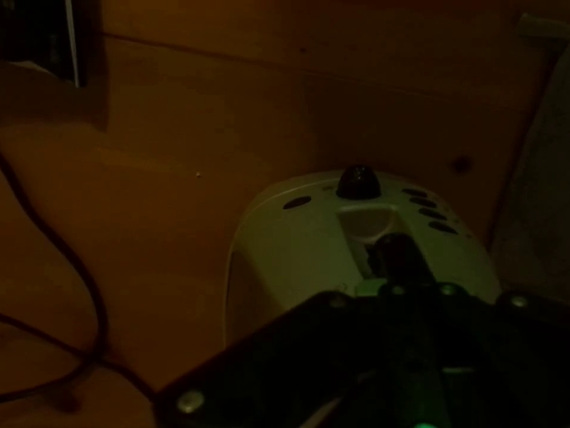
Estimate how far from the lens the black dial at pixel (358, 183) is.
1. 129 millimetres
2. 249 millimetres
2

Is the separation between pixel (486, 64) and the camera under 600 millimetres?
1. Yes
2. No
1

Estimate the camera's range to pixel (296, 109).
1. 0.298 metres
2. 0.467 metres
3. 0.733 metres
1

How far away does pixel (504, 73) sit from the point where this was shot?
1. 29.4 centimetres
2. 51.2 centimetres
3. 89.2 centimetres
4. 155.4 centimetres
1

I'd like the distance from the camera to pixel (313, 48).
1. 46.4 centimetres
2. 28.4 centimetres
2

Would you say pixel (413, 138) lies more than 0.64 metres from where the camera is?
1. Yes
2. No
2

